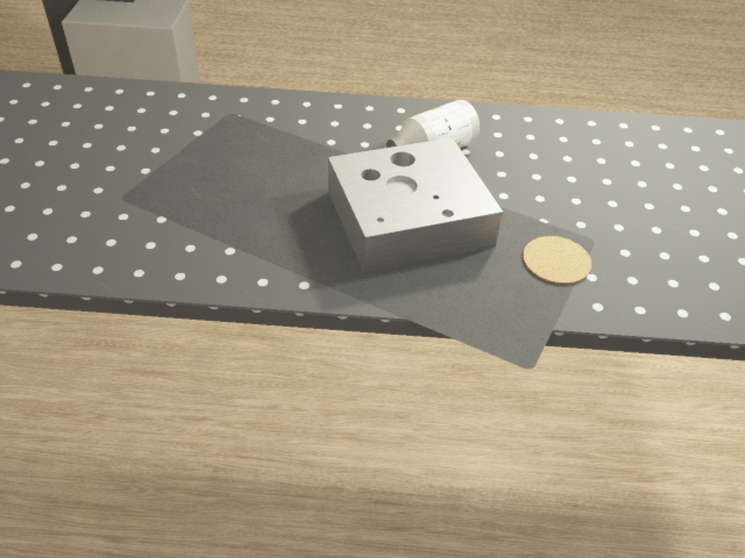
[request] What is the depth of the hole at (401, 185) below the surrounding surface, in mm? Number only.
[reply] 7
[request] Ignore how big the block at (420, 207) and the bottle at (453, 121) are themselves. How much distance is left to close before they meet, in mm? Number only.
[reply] 10
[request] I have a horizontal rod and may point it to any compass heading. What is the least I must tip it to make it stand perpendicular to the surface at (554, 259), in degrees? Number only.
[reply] 90
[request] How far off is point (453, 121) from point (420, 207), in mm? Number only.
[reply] 206
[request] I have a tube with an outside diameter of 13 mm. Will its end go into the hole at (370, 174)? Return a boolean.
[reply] True
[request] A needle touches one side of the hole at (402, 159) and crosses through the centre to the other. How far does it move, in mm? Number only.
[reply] 35
